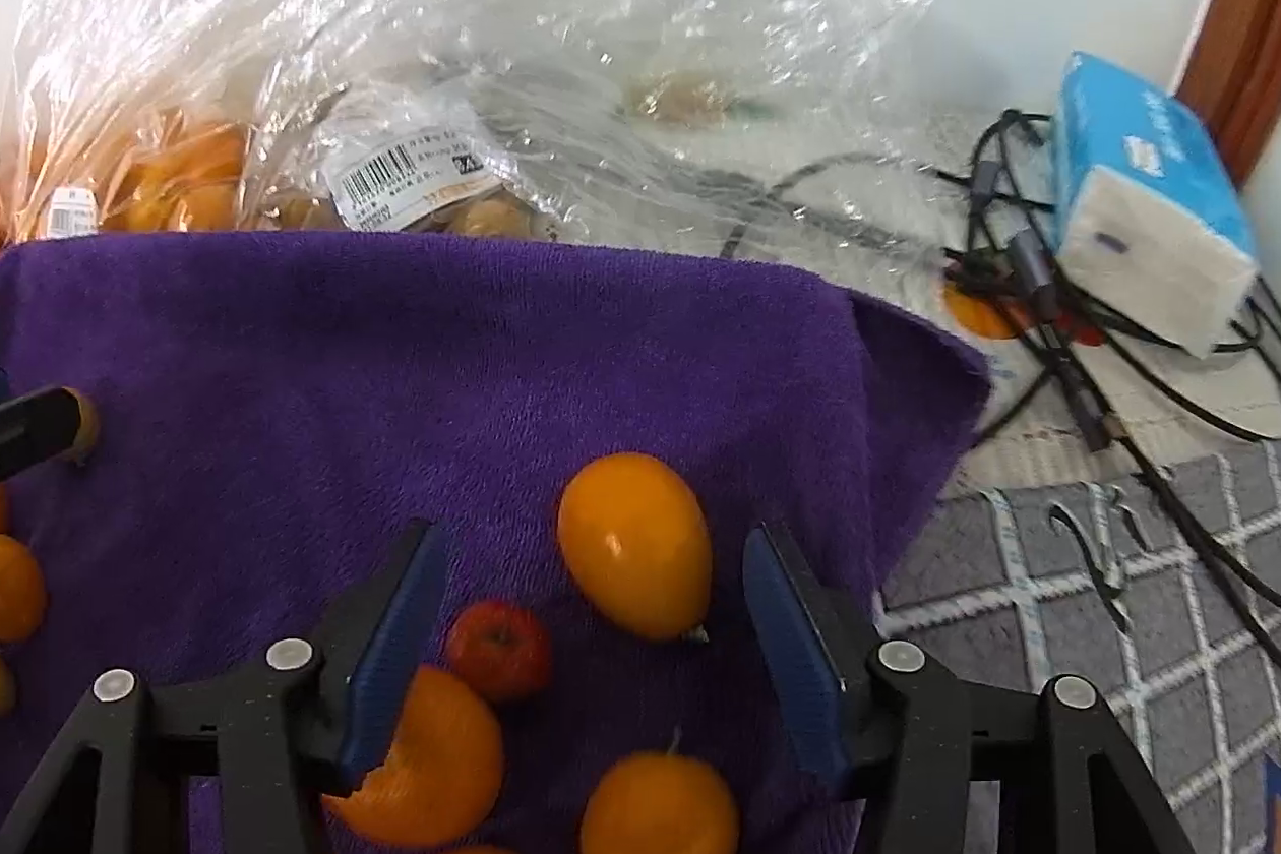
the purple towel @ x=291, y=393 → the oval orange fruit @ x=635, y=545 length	11.6 cm
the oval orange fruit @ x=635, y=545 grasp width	3.0 cm
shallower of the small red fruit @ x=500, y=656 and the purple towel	The small red fruit
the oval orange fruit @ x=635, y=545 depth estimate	12.1 cm
